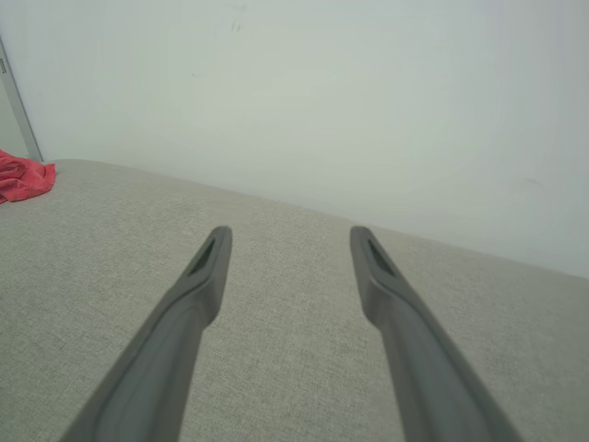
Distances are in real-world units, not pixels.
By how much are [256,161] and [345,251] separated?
34.8 cm

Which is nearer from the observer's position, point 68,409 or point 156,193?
point 68,409

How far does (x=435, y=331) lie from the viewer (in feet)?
0.222

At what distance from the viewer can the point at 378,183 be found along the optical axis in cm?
58.5

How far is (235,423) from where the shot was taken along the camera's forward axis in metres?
0.209

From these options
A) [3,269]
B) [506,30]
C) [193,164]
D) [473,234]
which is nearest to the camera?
[3,269]

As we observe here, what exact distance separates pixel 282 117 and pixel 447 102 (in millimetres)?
291

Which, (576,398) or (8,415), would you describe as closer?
(8,415)

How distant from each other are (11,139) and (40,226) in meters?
0.711

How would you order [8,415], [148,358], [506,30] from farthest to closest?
[506,30], [8,415], [148,358]

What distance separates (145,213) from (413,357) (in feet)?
1.422

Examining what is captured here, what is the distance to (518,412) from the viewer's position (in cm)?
22.9

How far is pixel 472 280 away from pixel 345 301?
171mm

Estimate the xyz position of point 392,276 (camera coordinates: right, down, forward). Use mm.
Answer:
(27, 15, 83)

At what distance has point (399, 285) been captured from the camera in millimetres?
80

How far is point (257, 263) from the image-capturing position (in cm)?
34.7

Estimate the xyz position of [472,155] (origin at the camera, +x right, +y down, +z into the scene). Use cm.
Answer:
(30.1, -11.2, 50.8)

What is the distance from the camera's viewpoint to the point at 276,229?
1.360 feet

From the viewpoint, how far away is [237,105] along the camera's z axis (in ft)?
1.988

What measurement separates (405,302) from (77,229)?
432 mm

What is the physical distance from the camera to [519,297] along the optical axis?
346 millimetres

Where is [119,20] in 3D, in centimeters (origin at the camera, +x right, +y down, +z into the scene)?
(-36.9, -42.4, 60.4)
